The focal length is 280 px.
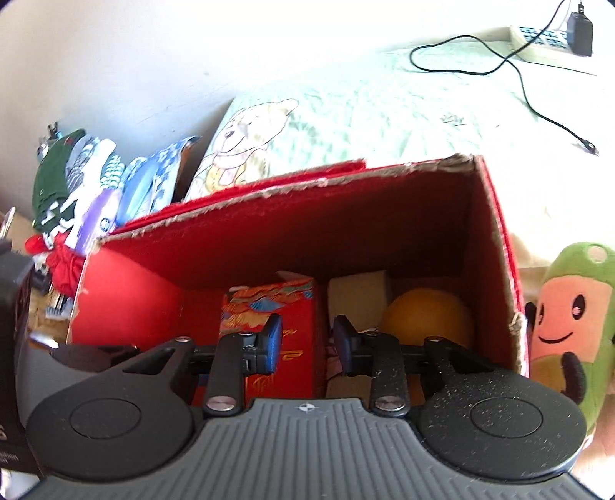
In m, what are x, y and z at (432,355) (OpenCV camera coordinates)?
(0.038, 0.032, 0.077)

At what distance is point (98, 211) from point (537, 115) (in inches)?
28.28

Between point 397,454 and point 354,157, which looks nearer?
point 397,454

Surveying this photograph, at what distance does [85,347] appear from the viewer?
5.27 inches

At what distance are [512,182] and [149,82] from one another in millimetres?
670

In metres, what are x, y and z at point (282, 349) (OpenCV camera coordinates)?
(-0.017, 0.067, 0.183)

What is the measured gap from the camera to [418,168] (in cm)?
11.1

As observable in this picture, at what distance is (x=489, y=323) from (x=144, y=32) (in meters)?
0.649

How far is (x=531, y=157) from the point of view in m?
0.212

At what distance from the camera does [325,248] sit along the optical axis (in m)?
0.180

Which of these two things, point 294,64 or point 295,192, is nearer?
point 295,192

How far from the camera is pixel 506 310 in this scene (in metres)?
0.075

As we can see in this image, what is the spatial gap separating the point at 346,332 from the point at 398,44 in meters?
0.481

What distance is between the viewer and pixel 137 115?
1.850 feet

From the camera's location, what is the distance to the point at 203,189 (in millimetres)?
389

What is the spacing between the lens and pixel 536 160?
20.8cm

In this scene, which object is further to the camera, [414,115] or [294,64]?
[294,64]

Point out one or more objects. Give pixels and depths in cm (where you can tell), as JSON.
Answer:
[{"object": "green plush toy", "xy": [573, 315]}, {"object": "power strip", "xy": [541, 41]}, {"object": "black cable", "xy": [518, 74]}, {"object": "bear-print cloth", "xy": [346, 114], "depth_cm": 34.4}, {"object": "card", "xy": [358, 295], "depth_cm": 19.5}, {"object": "ball", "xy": [423, 315], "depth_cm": 13.4}]
